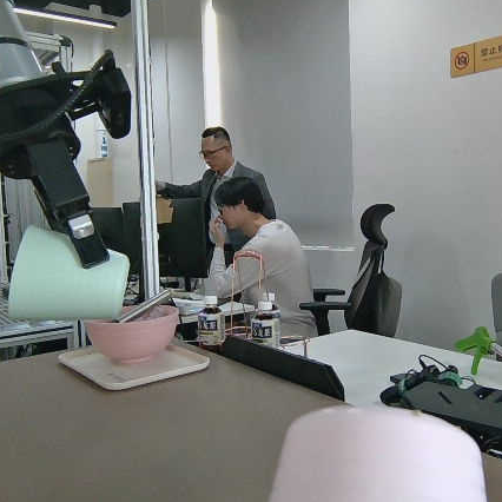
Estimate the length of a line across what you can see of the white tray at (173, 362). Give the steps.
True size ≈ 26.7 cm
Edge pixels: (73, 369), (208, 365)
Size in pixels = sqrt((208 - 73)^2 + (369 - 365)^2) = 135 px
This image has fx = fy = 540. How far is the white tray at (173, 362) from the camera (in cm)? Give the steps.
Distance = focal length * true size / size in pixels = 540 * 26.7 / 135 = 106.8 cm
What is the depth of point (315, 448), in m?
0.13
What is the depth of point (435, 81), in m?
3.00
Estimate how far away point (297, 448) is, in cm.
13.2
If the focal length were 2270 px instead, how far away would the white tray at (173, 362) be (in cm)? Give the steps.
Distance = focal length * true size / size in pixels = 2270 * 26.7 / 135 = 449.0 cm
